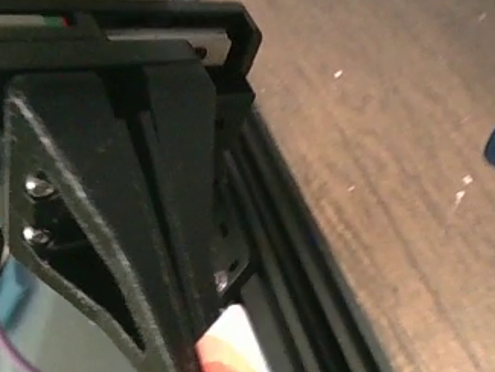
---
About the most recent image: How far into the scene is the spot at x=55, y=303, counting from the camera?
Estimated at 70.0cm.
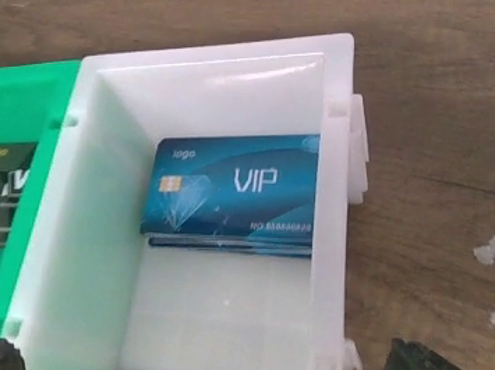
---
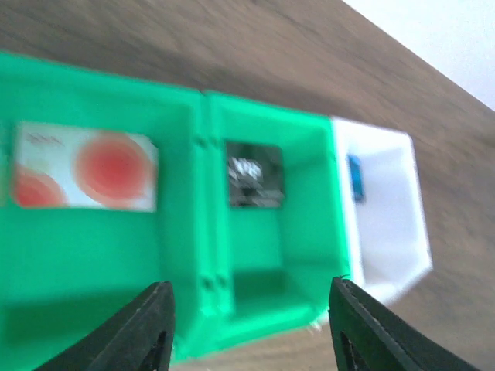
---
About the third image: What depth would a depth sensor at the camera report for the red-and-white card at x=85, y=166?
Estimated at 21.6cm.
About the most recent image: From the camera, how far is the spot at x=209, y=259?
18.4cm from the camera.
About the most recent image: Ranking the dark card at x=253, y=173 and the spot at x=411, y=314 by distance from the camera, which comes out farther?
The farther one is the spot at x=411, y=314.
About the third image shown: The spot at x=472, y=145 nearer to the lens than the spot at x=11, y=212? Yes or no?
No
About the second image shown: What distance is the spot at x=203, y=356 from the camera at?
The spot at x=203, y=356 sits about 24.9cm away.
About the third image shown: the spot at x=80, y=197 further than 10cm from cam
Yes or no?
Yes
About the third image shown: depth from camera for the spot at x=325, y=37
The depth is 41.0cm.
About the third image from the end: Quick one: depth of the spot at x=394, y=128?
The depth is 35.1cm.
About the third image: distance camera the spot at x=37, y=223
Roughly 20.5cm.
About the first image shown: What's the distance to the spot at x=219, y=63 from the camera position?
I'd estimate 18.4cm.
